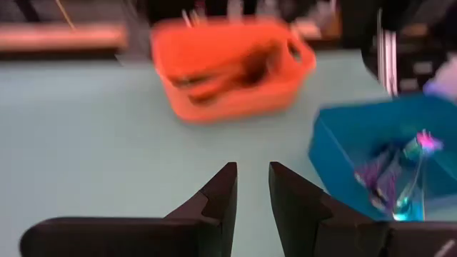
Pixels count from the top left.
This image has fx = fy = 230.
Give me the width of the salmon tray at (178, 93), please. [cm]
Roughly 20.4 cm
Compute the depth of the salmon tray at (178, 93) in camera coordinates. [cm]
Roughly 26.7 cm
